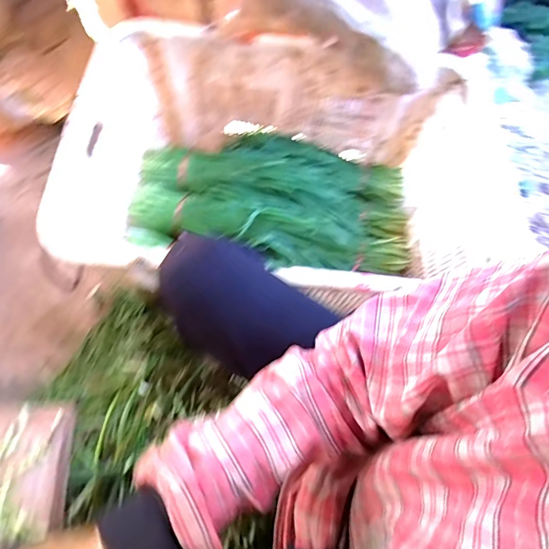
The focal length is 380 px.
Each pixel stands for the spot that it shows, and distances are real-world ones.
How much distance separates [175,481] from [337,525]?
0.692 ft

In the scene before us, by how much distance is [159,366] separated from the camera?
69.6 cm

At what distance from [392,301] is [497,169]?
1.135 meters

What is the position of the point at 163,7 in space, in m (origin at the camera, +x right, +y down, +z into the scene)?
(-0.237, -0.568, 0.814)

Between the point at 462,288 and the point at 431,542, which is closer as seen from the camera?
the point at 431,542

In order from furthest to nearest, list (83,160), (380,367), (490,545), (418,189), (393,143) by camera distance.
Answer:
(418,189) > (393,143) > (83,160) > (380,367) > (490,545)

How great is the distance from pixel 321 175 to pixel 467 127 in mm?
735

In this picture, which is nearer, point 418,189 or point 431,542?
point 431,542

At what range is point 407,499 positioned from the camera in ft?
0.870

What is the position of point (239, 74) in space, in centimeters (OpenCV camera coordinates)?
(-7.0, -40.0, 76.4)

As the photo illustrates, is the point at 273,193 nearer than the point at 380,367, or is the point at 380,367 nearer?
the point at 380,367

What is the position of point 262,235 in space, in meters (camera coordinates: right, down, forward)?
(-0.023, -0.075, 0.740)

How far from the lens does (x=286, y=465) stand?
279 mm

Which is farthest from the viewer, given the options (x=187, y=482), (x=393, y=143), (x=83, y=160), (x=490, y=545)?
(x=393, y=143)

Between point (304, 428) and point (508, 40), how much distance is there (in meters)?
1.516

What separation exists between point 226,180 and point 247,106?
0.624 feet

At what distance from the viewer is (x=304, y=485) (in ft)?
1.352

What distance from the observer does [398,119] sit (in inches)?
32.85

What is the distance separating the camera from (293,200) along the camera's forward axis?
2.544 feet

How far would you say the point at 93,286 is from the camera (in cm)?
84.4

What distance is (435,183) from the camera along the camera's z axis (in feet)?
4.025

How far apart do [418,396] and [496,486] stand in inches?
2.25

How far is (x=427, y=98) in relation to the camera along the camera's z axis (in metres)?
0.743
